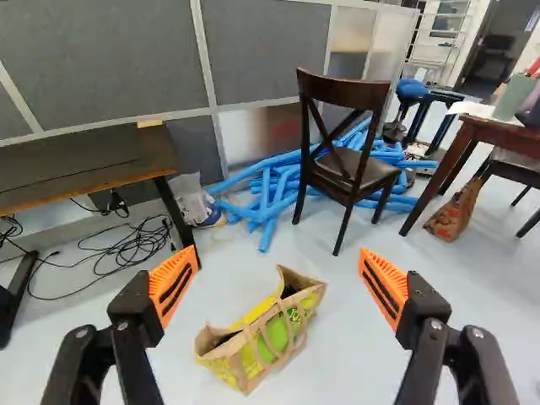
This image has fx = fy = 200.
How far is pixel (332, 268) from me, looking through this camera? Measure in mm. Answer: Around 1163 millimetres
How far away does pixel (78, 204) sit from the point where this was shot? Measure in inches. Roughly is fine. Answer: Around 48 inches
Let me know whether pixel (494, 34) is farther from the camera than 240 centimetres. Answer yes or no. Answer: Yes
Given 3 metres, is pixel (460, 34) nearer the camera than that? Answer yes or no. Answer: No
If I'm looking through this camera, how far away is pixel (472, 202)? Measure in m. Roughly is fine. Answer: Around 1.33 metres
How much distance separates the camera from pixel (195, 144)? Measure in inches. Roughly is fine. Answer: Around 53 inches
